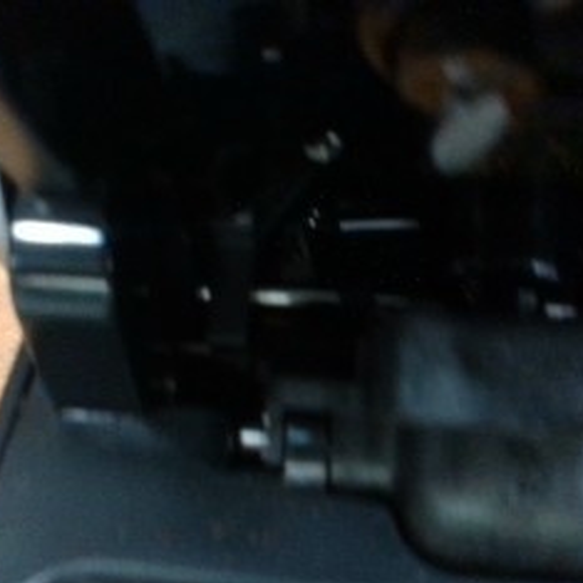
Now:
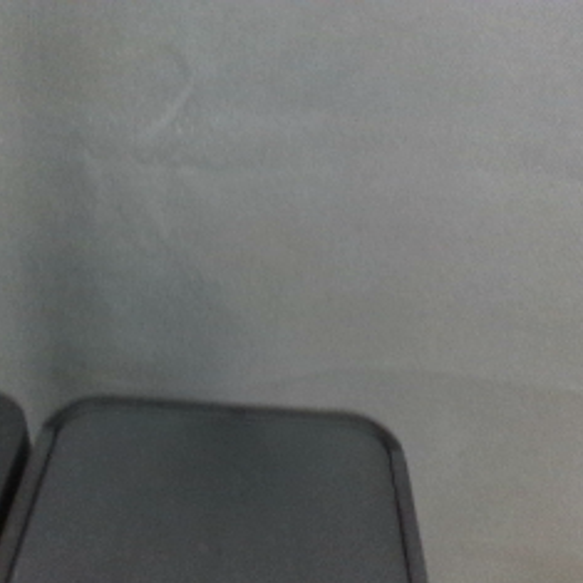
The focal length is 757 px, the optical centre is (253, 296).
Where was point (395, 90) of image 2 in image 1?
out of view
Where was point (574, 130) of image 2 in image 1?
out of view
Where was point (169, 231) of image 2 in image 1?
out of view
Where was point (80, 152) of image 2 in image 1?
out of view
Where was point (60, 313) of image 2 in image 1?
out of view
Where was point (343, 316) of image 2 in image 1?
out of view
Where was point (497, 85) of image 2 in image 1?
out of view
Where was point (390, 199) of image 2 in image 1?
out of view
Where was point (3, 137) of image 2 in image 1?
out of view
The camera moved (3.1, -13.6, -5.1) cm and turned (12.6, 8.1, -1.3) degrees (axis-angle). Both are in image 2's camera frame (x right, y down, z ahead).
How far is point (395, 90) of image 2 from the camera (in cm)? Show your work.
In image 1: out of view, so can't triangulate
Estimated depth: about 35.9 cm
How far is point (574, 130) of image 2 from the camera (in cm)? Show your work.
In image 1: out of view, so can't triangulate
Estimated depth: about 37.5 cm
